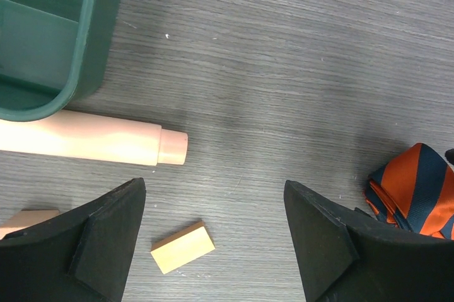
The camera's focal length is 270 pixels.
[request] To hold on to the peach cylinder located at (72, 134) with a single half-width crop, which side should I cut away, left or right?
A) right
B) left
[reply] A
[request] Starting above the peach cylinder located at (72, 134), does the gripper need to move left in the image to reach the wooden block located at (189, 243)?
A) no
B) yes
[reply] A
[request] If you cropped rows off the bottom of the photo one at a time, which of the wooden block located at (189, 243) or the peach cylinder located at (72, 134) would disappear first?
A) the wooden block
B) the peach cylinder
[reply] A
